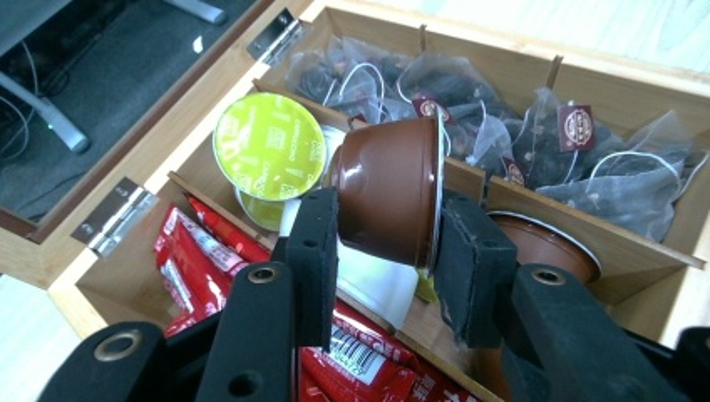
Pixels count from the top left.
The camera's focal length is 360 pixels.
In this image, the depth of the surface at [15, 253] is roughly 6.6 in.
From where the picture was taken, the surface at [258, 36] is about 8.5 in away.
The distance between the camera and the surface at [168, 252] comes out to 6.6 in.
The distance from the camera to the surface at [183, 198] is 7.8 in.
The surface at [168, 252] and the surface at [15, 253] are 2.8 in apart.
